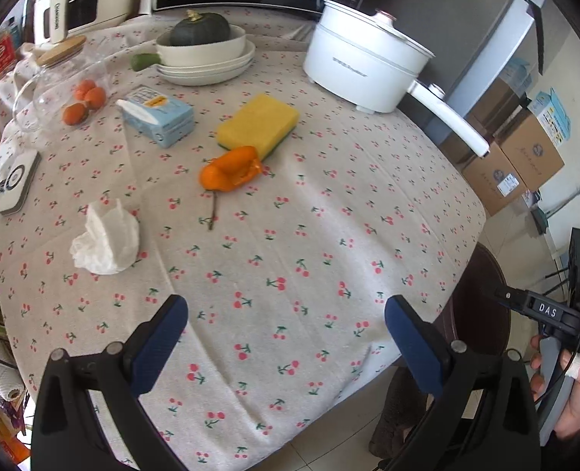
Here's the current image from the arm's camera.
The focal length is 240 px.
Input: Depth check: is the spot at pixel (359, 307) in front of the spot at pixel (206, 355) from the camera's point of view? Reply YES or NO.
Output: NO
Input: Depth check: is the spot at pixel (237, 149) in front of the spot at pixel (352, 87) from the camera's point of view? Reply YES or NO.
Output: YES
Input: What's the depth to the spot at pixel (99, 126)? A rough figure will do. Reply in plain English.
Output: Estimated at 22 centimeters.
